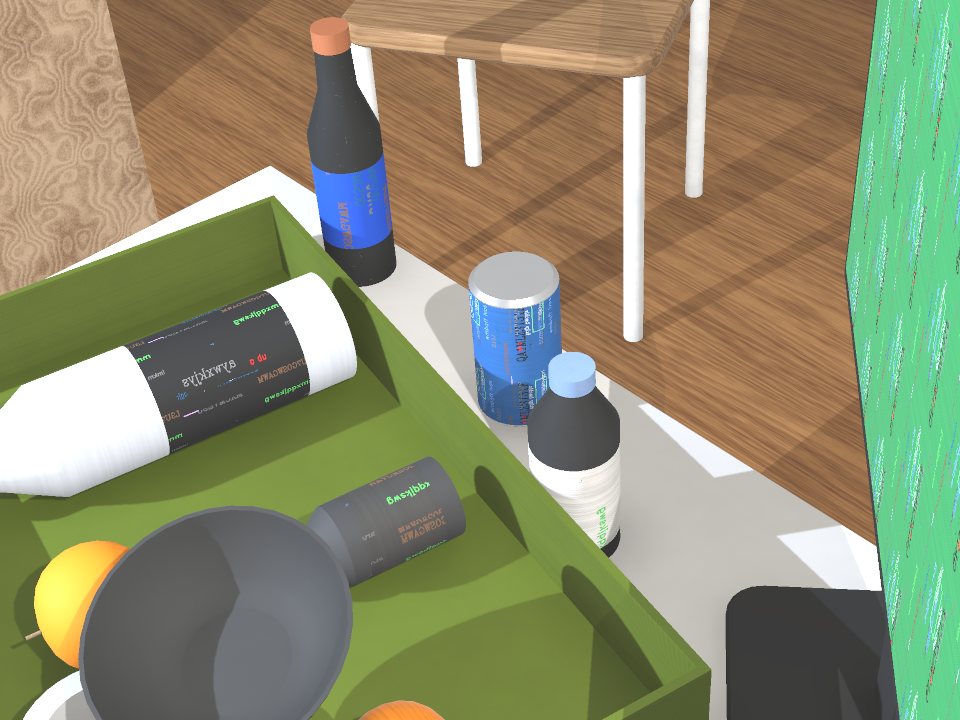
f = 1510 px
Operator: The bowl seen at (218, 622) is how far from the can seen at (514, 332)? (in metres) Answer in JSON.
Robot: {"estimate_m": 0.303}
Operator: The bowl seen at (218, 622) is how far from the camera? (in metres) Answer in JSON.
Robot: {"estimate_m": 0.928}
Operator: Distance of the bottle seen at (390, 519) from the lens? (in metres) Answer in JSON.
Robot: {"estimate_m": 1.008}
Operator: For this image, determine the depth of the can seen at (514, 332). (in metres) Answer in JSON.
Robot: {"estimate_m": 1.086}
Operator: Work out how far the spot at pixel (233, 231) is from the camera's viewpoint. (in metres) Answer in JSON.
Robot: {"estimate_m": 1.270}
